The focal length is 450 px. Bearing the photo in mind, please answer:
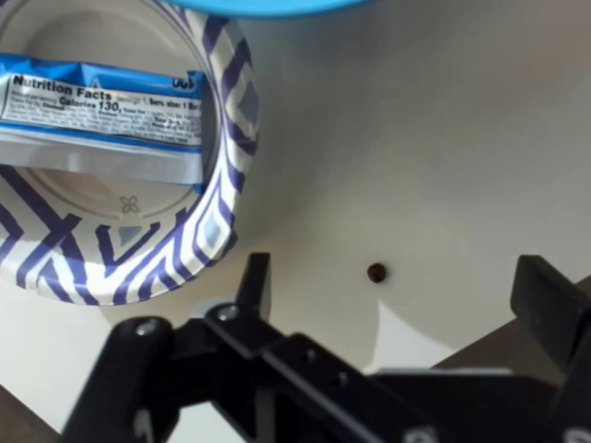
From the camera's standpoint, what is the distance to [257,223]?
210mm

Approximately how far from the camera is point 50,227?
0.209 metres

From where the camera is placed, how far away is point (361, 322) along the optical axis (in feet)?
0.722

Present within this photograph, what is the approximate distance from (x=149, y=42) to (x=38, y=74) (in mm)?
43

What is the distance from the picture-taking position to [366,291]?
0.701 ft

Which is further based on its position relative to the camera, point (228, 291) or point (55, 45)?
point (228, 291)

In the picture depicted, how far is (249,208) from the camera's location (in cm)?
20.9

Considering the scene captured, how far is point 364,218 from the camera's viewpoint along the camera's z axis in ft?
0.660

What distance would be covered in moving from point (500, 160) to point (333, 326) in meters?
0.108

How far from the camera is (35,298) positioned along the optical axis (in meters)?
0.245

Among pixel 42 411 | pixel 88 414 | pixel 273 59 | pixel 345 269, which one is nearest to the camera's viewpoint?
pixel 88 414

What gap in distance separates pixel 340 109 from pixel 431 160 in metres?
0.044

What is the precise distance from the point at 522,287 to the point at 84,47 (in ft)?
0.637

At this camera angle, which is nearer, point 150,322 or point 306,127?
point 150,322

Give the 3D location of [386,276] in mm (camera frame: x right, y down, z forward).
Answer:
(42, 26, 209)

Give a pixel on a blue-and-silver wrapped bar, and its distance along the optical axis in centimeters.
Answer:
[92,111], 17.4 centimeters

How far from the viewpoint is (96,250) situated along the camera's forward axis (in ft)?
0.673

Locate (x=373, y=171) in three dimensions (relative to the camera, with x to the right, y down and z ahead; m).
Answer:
(0.034, -0.021, 0.194)

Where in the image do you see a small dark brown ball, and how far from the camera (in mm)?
(376, 272), 206 mm
